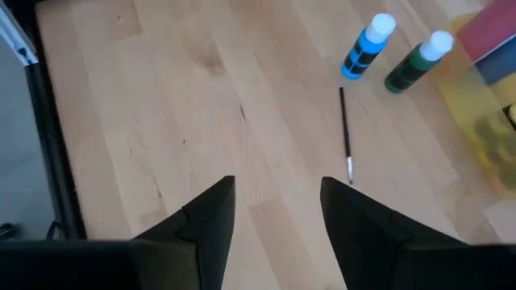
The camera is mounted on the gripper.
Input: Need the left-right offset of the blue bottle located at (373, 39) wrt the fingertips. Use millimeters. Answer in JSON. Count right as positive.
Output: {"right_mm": 128}
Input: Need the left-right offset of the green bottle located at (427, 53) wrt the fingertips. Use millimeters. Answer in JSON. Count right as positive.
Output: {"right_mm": 190}
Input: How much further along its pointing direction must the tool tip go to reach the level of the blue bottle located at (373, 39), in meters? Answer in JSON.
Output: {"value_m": 0.239}
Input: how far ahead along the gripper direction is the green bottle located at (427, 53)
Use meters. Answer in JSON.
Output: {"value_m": 0.228}
